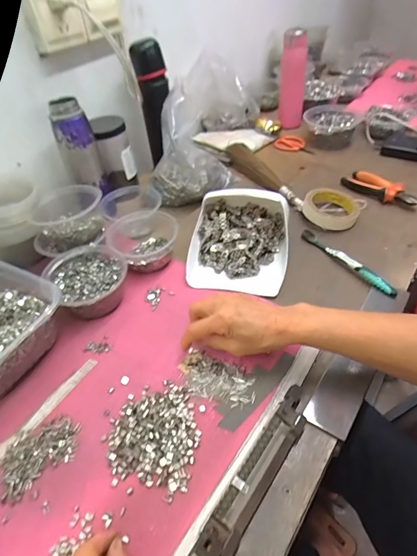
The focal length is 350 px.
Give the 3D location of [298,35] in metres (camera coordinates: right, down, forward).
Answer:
(0.214, -0.575, 0.821)

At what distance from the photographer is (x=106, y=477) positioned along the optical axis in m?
0.352

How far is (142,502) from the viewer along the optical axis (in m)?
0.335

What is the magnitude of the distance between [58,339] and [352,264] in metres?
0.447

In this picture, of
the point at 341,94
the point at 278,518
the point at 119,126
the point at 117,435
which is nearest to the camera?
the point at 278,518

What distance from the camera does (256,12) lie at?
1.082m

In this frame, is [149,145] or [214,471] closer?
[214,471]

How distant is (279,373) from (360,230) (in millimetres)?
333

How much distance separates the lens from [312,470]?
0.355 metres

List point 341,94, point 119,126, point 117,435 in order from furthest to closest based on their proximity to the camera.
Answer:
point 341,94 > point 119,126 > point 117,435

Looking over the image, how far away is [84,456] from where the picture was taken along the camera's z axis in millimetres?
370

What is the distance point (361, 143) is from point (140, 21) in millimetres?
559

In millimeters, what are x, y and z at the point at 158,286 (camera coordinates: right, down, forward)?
(-78, 13, 541)

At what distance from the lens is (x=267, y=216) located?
1.939 feet

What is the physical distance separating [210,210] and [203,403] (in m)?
0.326

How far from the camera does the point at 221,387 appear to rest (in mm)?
413

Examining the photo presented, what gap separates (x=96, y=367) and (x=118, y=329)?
6.3 centimetres

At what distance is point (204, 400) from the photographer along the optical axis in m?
0.402

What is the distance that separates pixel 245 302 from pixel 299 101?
78.6 cm

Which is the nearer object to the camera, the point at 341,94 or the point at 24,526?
the point at 24,526

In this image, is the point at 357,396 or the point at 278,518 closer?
the point at 278,518

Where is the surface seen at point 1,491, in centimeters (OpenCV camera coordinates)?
(-21.0, 21.6, 35.2)

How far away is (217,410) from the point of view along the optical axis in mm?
393
